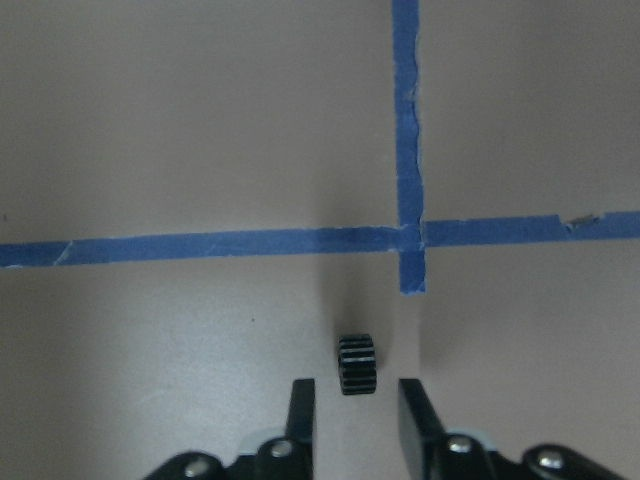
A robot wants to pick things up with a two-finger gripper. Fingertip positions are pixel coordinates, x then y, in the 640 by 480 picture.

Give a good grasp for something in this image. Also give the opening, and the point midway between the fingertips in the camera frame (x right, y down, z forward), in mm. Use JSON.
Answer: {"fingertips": [[313, 365], [402, 355]], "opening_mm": 35, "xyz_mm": [14, 47, 180]}

